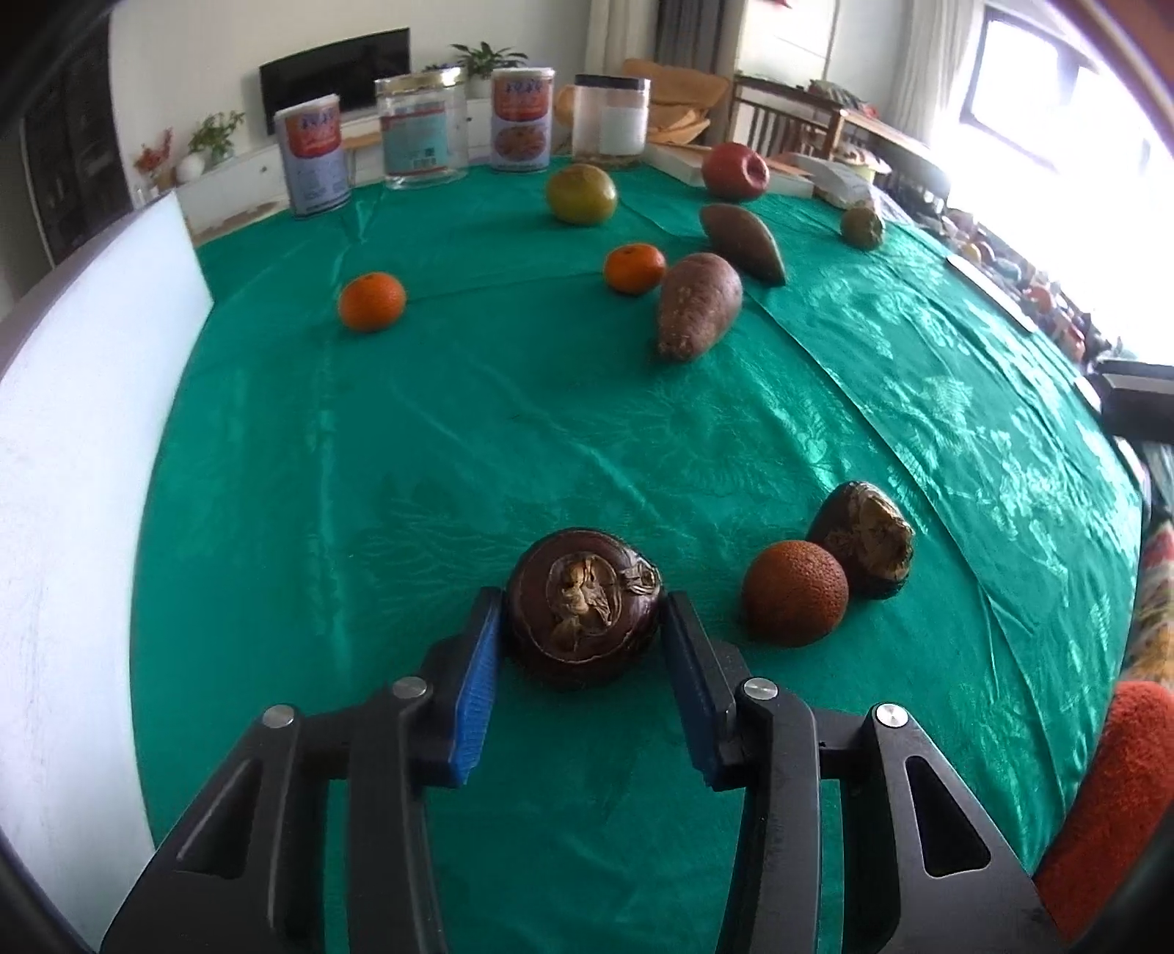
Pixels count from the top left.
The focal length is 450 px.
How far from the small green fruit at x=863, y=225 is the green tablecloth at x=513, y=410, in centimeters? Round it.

Straight line: 42 centimeters.

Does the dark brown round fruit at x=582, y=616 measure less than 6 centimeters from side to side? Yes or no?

yes

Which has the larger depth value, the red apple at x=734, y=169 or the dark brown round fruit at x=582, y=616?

The red apple is farther.

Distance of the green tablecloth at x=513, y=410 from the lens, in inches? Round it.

Around 7 inches.

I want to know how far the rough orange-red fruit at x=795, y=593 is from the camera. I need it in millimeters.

Estimated at 111 millimeters.

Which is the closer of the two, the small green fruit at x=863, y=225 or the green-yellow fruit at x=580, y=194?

I'd say the green-yellow fruit.

